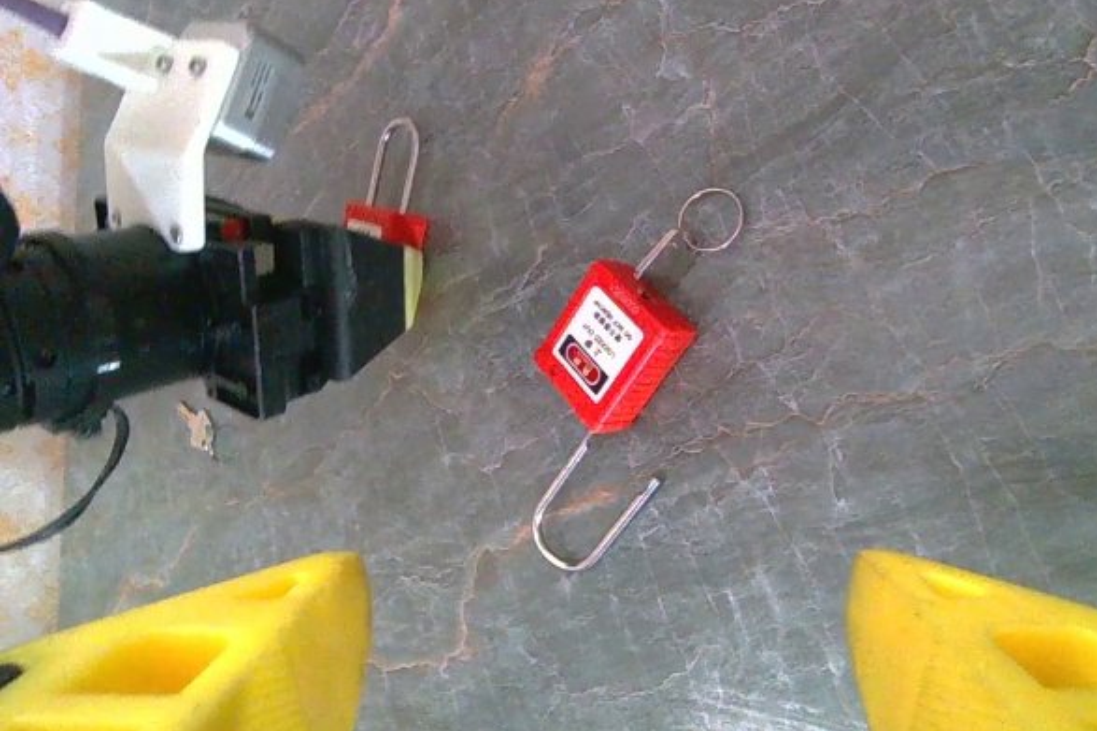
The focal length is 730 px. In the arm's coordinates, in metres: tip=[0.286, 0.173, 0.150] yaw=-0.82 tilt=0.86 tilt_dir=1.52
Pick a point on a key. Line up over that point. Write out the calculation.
Key: at (197, 427)
Where the gripper would land: (921, 489)
Gap right in the image ≈ -0.426 m
Gap up in the image ≈ 0.011 m
Image right, in the arm's axes = (cos(yaw), sin(yaw)) = (cos(-0.82), sin(-0.82)) = (0.682, -0.731)
Image up, in the arm's axes = (-sin(yaw), cos(yaw)) = (0.731, 0.682)
Move = gap right * image right + gap up * image up = -0.426 * (0.682, -0.731) + 0.011 * (0.731, 0.682) = (-0.282, 0.319) m
Goal = tip + move = (0.286, 0.173) + (-0.282, 0.319) = (0.004, 0.492) m
Distance to move = sqrt((-0.282)^2 + 0.319^2) = 0.426 m
Lined up to begin with (within 0.02 m)? 0.426 >= 0.02, so no
